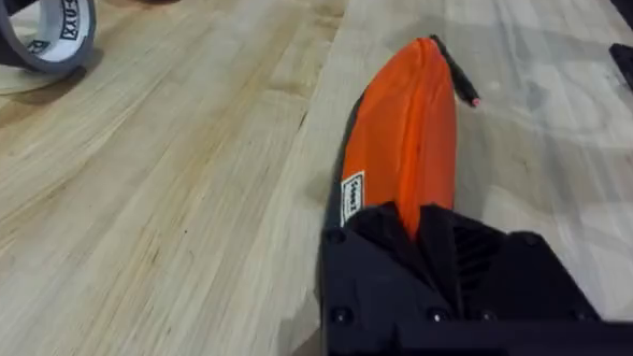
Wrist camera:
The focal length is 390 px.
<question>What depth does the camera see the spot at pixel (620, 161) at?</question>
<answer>around 39.4 centimetres</answer>
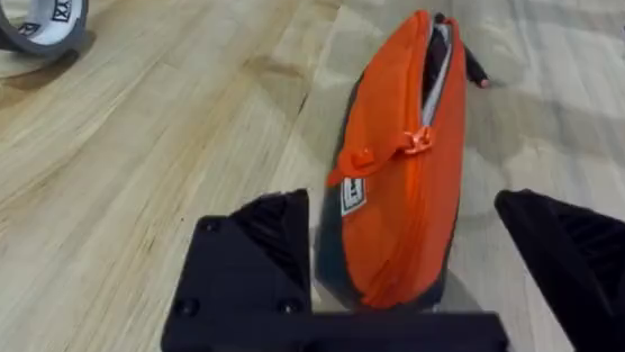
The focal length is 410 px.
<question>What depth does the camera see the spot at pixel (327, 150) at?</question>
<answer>around 32.4 centimetres</answer>
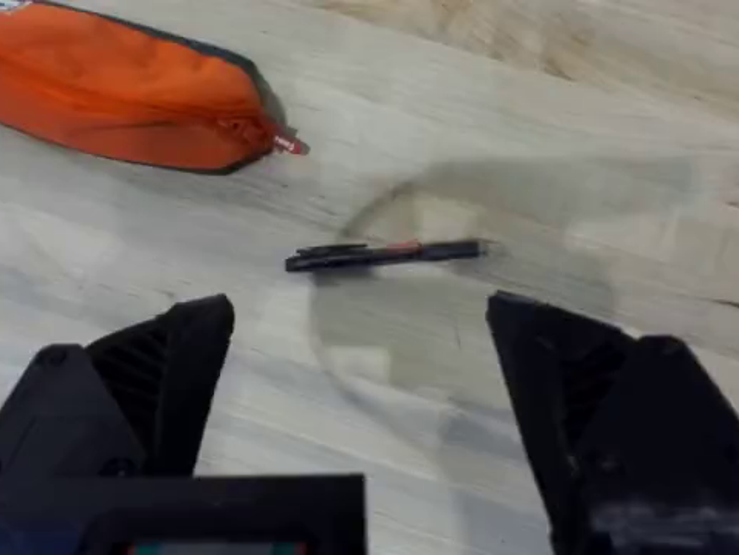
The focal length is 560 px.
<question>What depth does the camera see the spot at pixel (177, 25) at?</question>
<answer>around 36.5 centimetres</answer>
